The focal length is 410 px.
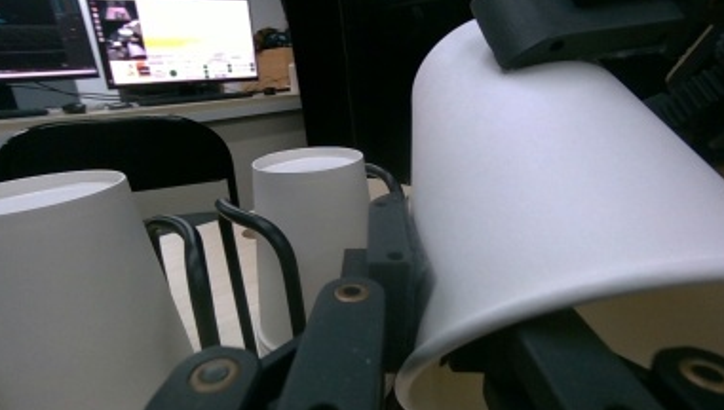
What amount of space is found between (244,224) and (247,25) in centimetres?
192.4

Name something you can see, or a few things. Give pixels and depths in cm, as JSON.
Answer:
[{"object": "cup", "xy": [565, 185], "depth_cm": 6.9}]

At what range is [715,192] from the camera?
0.211 feet

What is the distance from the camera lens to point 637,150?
0.071 m

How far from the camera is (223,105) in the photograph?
1.556 meters

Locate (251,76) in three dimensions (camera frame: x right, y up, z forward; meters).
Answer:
(-0.509, 0.595, 1.923)

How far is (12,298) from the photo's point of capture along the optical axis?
123mm

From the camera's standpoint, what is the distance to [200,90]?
1.844 metres

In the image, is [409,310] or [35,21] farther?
[35,21]

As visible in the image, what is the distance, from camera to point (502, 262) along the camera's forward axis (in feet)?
0.222

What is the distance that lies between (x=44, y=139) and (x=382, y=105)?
1.039 m

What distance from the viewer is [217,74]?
1842 millimetres

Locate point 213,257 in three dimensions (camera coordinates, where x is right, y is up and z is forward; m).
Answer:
(-0.159, -0.056, 0.448)

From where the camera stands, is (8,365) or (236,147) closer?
(8,365)

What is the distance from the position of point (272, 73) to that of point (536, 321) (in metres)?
2.302

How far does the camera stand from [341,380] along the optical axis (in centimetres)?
5.3

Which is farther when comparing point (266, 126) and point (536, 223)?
point (266, 126)

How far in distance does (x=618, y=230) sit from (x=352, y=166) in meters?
0.139
